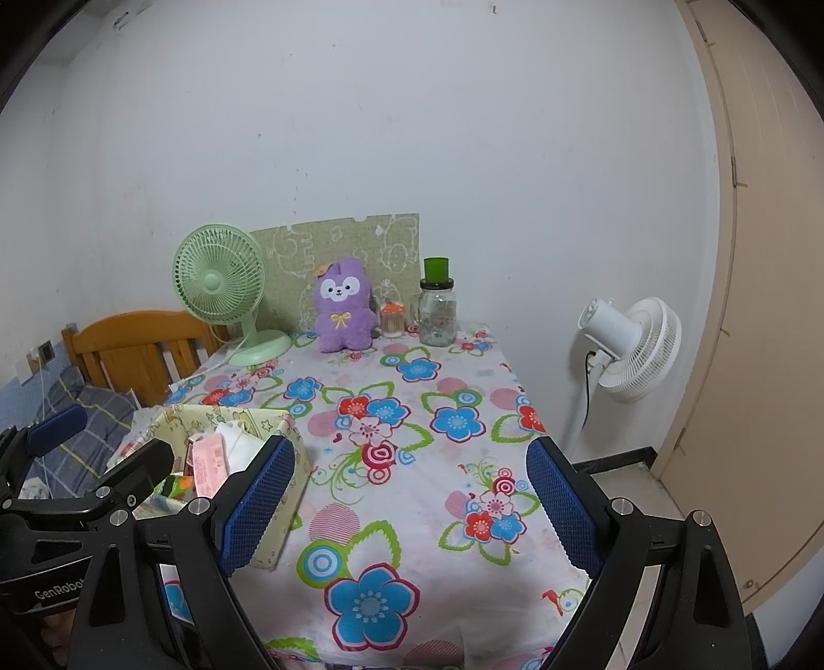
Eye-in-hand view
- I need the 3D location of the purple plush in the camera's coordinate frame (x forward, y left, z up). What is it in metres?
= (0.682, 0.150, 0.129)
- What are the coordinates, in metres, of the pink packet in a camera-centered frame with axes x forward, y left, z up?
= (0.274, 0.213, -0.104)
